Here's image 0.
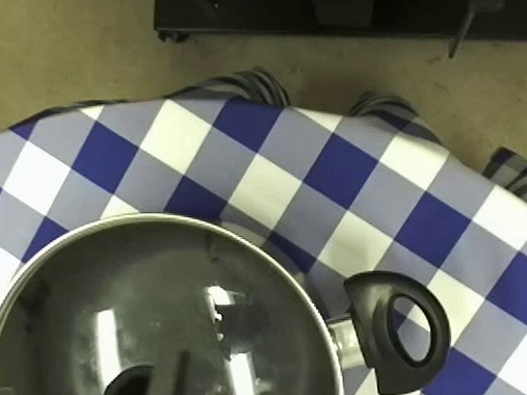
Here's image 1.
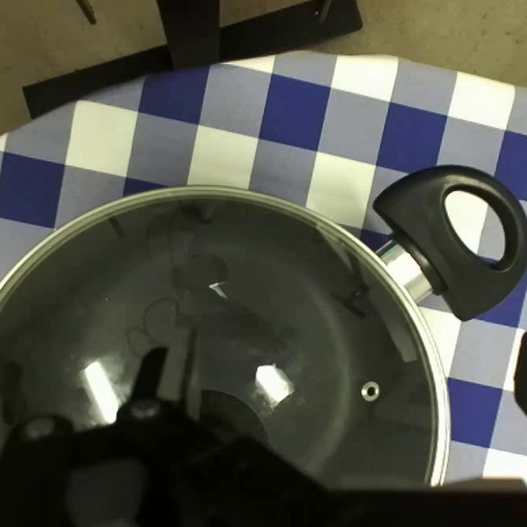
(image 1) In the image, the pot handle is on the right.
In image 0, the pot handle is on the right.
